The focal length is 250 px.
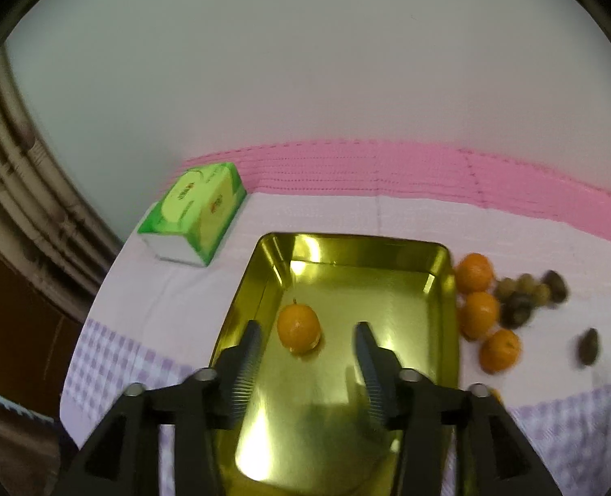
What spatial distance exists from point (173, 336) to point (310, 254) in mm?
170

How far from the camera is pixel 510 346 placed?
0.454 feet

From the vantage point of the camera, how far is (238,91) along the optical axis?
35.9 cm

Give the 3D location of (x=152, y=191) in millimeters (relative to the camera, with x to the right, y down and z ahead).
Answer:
(-441, -169, 611)

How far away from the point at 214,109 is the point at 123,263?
1.031ft

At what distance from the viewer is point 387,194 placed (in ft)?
1.005

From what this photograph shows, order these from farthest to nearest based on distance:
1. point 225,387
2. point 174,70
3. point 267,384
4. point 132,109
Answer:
point 132,109 > point 174,70 > point 267,384 > point 225,387

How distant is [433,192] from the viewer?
0.293 m

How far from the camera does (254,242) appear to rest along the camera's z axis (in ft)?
0.959

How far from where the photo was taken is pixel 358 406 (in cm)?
16.5

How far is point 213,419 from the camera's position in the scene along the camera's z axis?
2.30 inches

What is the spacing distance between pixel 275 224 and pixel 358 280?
0.421ft

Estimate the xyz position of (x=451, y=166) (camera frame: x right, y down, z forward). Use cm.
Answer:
(22.0, -12.6, 32.0)

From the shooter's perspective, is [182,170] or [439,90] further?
[182,170]

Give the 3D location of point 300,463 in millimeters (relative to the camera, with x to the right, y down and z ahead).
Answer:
(-4, 168, 142)

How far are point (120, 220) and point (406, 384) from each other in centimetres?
104.8

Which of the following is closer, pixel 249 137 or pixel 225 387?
pixel 225 387

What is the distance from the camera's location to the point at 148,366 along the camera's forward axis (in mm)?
204

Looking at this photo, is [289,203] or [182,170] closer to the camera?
[289,203]

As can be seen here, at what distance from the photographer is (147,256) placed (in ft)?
1.055

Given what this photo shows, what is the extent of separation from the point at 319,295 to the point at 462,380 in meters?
0.154

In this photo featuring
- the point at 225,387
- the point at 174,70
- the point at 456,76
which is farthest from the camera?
the point at 174,70

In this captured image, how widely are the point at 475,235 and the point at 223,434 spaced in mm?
330
